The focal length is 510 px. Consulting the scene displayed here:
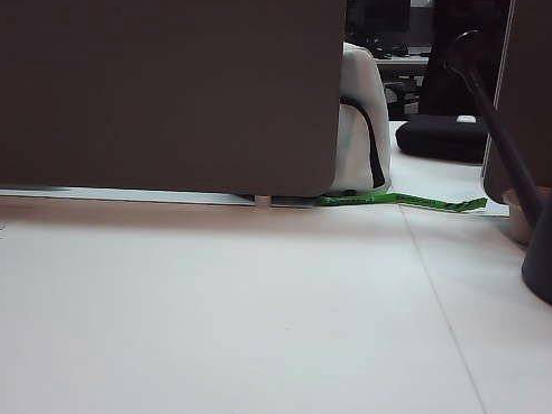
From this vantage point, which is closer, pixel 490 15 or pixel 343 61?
pixel 343 61

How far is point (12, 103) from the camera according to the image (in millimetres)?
699

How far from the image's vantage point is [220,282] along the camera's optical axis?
1.714 feet

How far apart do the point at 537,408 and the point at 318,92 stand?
1.464 feet

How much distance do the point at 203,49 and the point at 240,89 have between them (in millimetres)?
66

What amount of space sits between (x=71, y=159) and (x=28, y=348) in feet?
1.227

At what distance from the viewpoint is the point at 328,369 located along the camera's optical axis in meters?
0.394

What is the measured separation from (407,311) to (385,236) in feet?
0.588

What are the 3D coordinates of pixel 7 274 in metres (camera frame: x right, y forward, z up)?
(-0.277, 0.524, -0.070)

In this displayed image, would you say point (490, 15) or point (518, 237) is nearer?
point (518, 237)

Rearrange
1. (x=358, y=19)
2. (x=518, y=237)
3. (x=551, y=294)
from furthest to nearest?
1. (x=358, y=19)
2. (x=518, y=237)
3. (x=551, y=294)

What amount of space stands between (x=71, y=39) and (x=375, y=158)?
452 millimetres

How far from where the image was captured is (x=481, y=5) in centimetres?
314.3

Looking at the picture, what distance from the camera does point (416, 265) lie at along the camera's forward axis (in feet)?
1.879

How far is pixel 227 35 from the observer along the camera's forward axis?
65.0 cm

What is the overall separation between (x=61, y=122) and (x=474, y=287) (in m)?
0.566

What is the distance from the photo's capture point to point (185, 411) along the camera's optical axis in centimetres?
34.7

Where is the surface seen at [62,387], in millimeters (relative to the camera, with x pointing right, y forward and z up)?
(-155, 367, -131)

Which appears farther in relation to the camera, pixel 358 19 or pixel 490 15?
pixel 358 19

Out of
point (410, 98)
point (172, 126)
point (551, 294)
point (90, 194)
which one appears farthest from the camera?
point (410, 98)

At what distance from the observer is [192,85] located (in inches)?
26.62

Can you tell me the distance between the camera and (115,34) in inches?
25.92

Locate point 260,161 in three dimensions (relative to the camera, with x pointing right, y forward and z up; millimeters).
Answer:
(-21, 709, 64)
